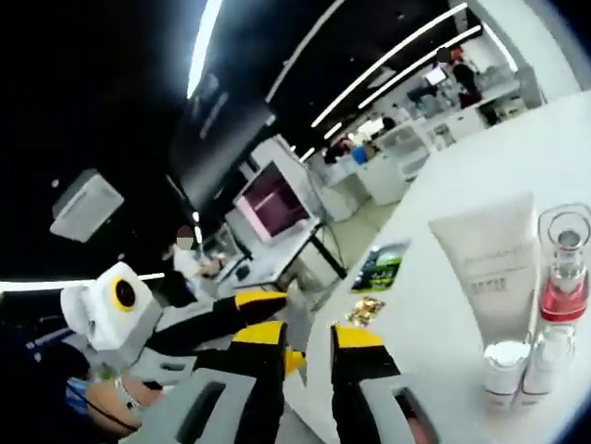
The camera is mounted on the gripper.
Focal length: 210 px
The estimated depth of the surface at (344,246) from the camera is 280 cm.
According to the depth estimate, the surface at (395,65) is 382 cm from the camera.
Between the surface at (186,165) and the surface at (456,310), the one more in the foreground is the surface at (456,310).
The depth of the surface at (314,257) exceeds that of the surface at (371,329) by 174 cm.
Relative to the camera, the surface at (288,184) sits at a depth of 63 cm.
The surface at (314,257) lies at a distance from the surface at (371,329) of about 175 cm.
